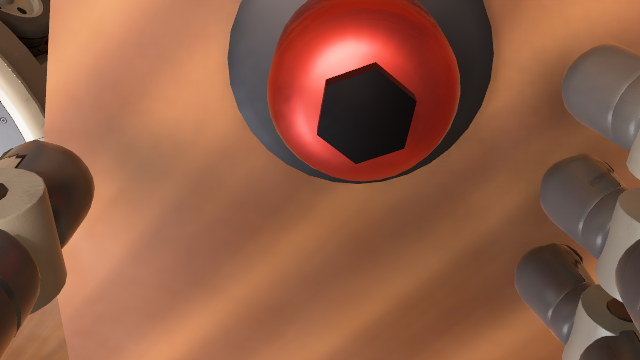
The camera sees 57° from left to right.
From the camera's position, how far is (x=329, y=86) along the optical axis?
0.14 metres

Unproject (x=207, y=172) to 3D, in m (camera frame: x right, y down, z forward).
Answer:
(-0.039, -0.003, 0.202)

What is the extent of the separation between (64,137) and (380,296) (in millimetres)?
129

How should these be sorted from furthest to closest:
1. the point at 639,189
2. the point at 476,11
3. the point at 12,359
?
the point at 12,359, the point at 476,11, the point at 639,189

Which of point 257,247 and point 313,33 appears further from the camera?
point 257,247

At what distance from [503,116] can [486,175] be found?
0.02 m

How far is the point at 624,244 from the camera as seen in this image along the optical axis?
0.433 ft

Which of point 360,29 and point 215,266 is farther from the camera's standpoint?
point 215,266

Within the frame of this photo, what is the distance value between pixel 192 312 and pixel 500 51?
0.15 meters

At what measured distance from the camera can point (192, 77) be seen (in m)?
0.18

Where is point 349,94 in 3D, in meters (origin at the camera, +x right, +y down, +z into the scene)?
(0.007, -0.020, 0.140)

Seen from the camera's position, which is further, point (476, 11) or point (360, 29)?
point (476, 11)

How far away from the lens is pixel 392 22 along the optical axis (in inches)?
5.58

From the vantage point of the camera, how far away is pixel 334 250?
0.22 meters

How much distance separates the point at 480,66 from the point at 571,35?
0.098 feet

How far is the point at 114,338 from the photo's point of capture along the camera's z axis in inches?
9.52

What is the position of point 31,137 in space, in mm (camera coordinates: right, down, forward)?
(-370, -55, 751)

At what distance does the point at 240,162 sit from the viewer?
7.88 inches

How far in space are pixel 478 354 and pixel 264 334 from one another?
0.09m

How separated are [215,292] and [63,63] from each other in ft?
0.33

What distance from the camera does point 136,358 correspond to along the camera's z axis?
0.811 ft

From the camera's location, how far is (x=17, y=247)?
119 millimetres

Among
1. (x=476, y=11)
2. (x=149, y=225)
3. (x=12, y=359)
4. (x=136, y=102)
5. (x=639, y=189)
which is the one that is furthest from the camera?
(x=12, y=359)
